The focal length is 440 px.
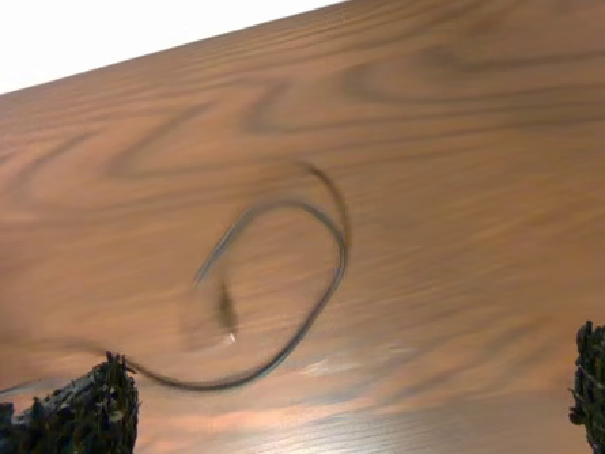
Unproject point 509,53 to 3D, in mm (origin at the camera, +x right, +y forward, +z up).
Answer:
(175, 357, 147)

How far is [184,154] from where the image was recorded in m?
0.411

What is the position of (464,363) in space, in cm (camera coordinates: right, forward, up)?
(12.6, 33.1, -10.6)

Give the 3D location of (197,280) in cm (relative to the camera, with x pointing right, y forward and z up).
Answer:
(-8.9, 39.1, -4.6)

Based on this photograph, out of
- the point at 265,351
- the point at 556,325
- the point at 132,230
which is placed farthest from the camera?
the point at 132,230

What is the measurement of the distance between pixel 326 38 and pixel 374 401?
0.313 meters

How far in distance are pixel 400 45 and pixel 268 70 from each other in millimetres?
120

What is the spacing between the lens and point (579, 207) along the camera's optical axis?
1.074ft

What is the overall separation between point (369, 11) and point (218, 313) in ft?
0.974

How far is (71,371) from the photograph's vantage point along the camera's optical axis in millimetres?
405

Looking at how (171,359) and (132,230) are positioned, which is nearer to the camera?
(171,359)

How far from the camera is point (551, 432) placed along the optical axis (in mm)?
310

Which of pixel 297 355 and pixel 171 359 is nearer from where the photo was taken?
pixel 297 355

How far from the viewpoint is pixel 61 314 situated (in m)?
0.415

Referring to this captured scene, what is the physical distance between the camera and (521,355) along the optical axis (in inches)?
12.69

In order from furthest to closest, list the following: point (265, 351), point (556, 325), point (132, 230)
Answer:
point (132, 230)
point (265, 351)
point (556, 325)

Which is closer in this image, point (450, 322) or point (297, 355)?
point (450, 322)

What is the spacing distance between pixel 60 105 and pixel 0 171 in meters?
0.087

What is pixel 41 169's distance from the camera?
44.2cm

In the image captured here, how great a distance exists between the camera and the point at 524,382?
319 millimetres

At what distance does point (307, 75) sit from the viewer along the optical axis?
394 millimetres

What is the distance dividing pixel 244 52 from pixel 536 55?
10.10 inches

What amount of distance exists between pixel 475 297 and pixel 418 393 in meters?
0.088
